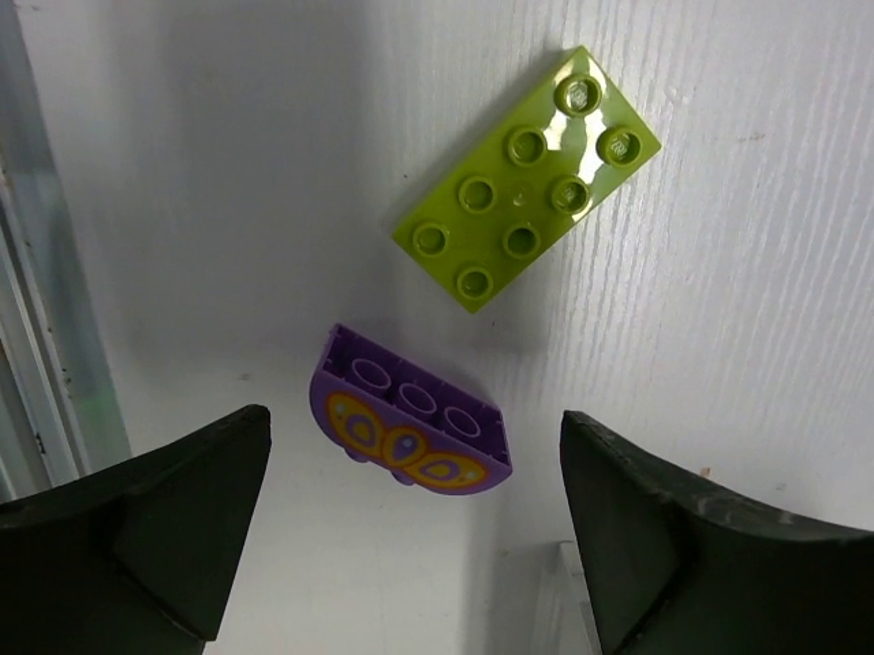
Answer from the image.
If someone viewed this photo upside down, would the lime green lego at <571, 142> look higher than the purple lego at <389, 412> to them? Answer in JSON. -> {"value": "no"}
Suppose the robot spins its wrist half a turn around the camera's viewing axis. Would the lime green lego at <571, 142> then appear right or left of the purple lego at <389, 412>? Answer in JSON. -> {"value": "left"}
Reading the photo left to right like a line of English text, do you come to the lime green lego at <571, 142> before or after the photo's centre? Answer in JSON. -> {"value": "after"}
